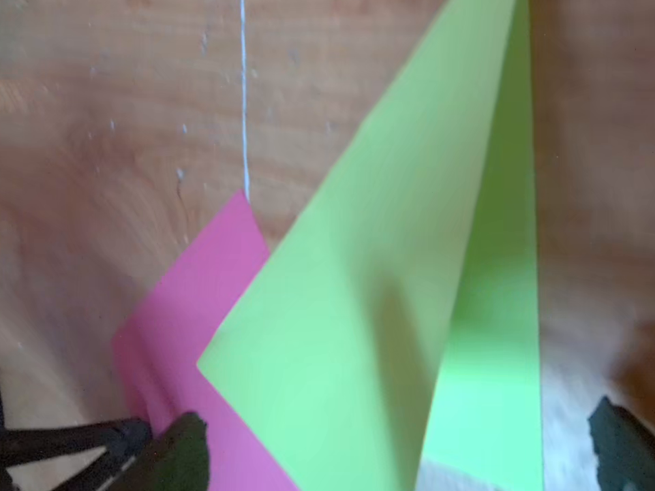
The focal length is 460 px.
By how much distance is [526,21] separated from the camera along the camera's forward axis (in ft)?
0.324

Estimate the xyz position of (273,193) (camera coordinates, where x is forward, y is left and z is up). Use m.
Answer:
(0.174, 0.019, 0.019)

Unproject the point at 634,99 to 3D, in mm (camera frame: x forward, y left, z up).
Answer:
(87, -66, 29)

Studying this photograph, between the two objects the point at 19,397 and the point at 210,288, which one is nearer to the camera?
the point at 210,288

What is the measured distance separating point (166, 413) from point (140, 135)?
0.408 ft

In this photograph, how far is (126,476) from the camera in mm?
87

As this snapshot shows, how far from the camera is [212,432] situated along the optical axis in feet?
0.724

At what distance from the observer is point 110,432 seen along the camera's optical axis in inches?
8.89

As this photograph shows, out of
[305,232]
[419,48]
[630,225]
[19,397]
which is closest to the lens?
[630,225]

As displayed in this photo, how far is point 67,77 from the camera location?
0.282m

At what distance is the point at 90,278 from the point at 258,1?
192 mm

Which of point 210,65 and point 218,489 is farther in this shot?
point 218,489

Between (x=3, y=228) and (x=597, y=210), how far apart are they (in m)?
0.414

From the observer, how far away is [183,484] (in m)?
0.097

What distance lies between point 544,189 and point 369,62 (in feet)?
0.209

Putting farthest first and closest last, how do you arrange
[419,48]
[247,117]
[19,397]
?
[19,397]
[247,117]
[419,48]

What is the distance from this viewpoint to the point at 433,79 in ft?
0.388

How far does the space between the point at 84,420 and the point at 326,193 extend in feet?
0.805

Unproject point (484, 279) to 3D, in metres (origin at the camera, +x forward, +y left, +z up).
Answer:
(0.118, -0.042, -0.008)

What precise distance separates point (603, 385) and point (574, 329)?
1.3 cm

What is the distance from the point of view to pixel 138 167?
23.9 cm

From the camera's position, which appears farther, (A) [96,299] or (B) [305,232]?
(A) [96,299]

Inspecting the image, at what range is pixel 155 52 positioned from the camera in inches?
8.49
